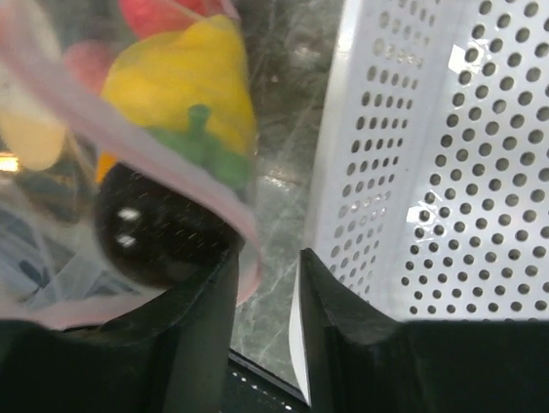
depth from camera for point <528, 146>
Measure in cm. 20 cm
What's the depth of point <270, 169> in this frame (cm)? 30 cm
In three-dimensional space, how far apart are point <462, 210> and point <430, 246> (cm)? 3 cm
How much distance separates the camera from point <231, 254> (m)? 0.14 m
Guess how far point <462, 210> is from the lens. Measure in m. 0.23 m
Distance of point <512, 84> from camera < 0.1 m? no
